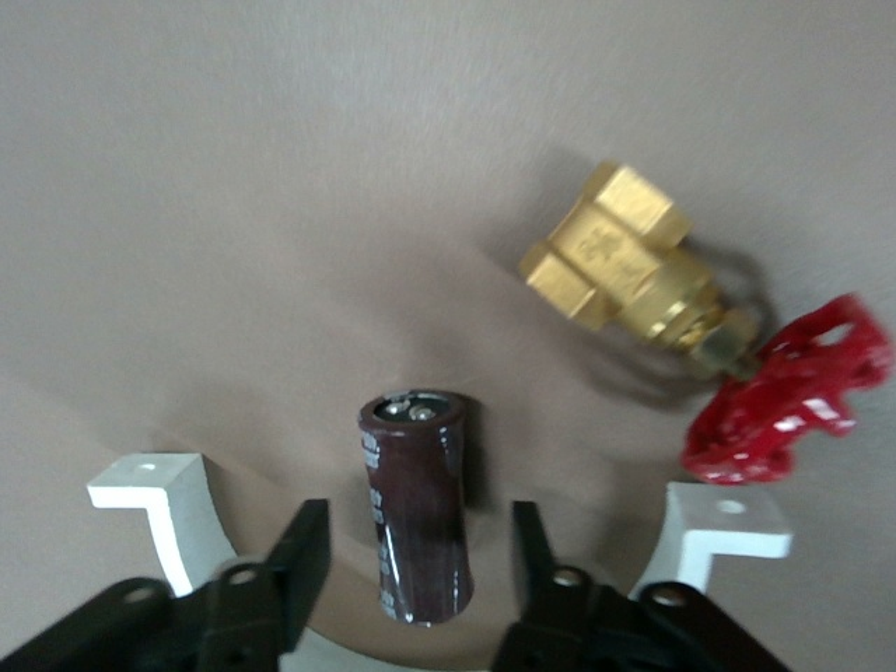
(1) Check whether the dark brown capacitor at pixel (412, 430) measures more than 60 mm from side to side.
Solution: No.
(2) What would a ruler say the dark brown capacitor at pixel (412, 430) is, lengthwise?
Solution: 63 mm.
